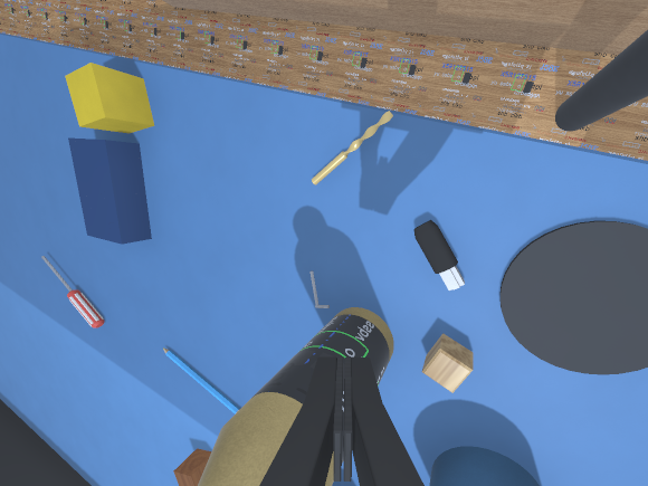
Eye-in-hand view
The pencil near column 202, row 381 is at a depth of 36.1cm.
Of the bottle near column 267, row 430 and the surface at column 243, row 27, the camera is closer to the bottle near column 267, row 430.
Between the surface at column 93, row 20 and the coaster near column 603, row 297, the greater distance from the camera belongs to the surface at column 93, row 20.
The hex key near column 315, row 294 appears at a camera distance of 25.7cm.
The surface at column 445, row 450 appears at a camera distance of 22.8cm.
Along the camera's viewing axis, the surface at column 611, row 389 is 16.3cm out.
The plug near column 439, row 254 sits 18.8cm from the camera.
